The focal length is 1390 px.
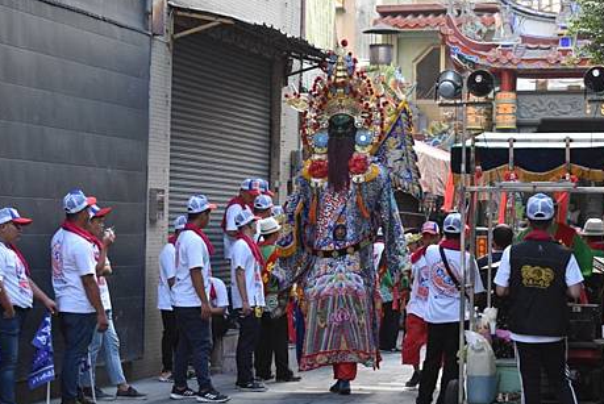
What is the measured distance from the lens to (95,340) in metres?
13.6

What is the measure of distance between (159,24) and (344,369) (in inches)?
173

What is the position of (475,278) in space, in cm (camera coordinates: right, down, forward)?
(148, 65, 1184)

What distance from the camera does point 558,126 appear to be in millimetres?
33370

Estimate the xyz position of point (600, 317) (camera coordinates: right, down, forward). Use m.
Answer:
(2.45, 0.95, 11.36)

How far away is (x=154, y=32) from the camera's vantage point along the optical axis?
51.2 ft

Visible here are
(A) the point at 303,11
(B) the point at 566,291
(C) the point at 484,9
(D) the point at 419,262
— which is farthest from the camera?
(C) the point at 484,9

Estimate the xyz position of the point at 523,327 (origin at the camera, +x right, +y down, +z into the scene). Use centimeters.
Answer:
(166, 94, 1044)

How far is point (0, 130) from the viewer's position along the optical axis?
40.6 ft

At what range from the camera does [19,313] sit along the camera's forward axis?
38.8 feet

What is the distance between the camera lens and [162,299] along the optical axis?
15.0 m

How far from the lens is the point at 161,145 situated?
1597 cm

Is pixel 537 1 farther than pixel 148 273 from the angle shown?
Yes

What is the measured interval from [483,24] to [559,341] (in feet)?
84.0

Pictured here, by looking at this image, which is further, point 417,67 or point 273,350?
point 417,67

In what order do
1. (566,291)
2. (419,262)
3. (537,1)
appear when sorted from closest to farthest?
1. (566,291)
2. (419,262)
3. (537,1)

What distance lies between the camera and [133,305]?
1522 centimetres

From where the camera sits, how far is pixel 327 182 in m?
15.1

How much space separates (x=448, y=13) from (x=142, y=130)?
19625 millimetres

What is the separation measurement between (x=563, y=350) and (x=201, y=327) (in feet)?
14.5

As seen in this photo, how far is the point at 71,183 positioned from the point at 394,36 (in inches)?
1232

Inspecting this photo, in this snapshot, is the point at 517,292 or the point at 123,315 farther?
the point at 123,315

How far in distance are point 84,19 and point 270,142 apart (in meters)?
6.58
